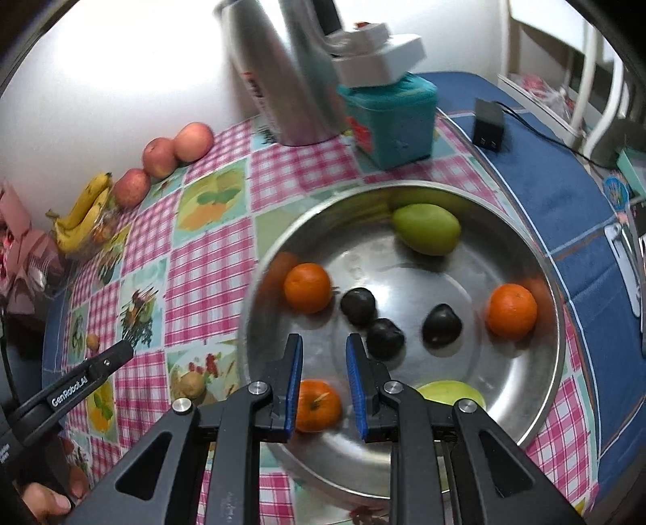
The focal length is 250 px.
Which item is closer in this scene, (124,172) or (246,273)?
(246,273)

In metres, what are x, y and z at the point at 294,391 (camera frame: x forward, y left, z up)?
(0.081, 0.010, -0.040)

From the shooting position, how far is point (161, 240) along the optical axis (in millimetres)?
287

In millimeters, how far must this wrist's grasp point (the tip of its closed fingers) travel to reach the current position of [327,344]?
54

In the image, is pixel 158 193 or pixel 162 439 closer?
pixel 162 439

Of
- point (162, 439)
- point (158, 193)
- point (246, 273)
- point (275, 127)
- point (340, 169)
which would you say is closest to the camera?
point (162, 439)

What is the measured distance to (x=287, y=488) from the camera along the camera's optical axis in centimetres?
13.8

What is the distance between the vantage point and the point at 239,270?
9.06 inches

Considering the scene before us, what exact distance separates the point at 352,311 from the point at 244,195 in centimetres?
19.4

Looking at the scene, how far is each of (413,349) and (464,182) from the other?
172 millimetres

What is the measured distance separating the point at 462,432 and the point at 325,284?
5.26 inches

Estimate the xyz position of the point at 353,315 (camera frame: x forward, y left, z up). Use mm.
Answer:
(169, -21, -26)

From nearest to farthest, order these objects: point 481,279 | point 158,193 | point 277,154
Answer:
point 481,279, point 277,154, point 158,193

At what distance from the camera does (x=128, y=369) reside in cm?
22.3

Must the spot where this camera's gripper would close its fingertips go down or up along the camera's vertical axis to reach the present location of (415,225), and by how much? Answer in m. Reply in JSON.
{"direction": "up", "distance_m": 0.075}

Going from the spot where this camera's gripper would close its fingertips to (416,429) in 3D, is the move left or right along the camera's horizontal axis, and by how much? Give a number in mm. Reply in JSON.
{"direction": "right", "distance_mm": 25}

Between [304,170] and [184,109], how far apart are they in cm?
29.1

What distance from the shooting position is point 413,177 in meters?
0.223

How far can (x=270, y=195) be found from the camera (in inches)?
10.17

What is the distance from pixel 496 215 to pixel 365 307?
0.407 ft

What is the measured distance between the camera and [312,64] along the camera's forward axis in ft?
0.629

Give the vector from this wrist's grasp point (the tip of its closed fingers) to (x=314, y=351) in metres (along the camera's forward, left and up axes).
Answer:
(0.052, 0.007, -0.019)

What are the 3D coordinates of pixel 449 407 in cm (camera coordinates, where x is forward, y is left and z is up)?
(6.8, -4.3, -4.4)

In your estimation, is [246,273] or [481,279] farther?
[246,273]

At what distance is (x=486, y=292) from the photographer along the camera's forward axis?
16.2 centimetres

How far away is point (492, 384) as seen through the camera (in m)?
0.134

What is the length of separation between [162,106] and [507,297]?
21.29 inches
